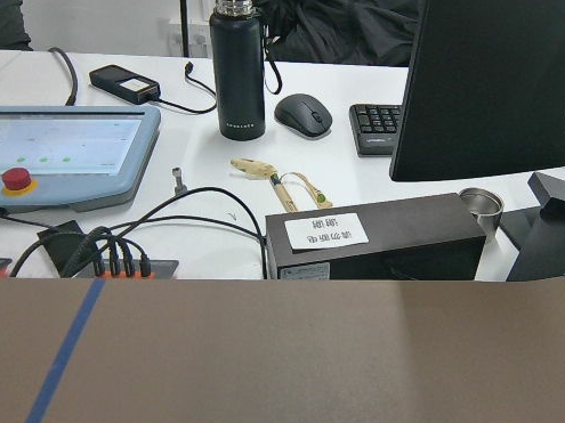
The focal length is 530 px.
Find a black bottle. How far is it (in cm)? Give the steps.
Position in the image: (235, 23)
Edges: (214, 60), (262, 56)
Apparent span = sqrt((262 - 214)**2 + (60 - 56)**2) = 48 px
True span ~ 6.8 cm
Depth = focal length * true span / apparent span = 530 * 6.8 / 48 = 75.1 cm
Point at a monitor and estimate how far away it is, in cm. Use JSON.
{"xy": [555, 25], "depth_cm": 44.2}
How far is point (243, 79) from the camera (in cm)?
74.8
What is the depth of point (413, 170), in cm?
51.2
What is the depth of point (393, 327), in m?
0.412
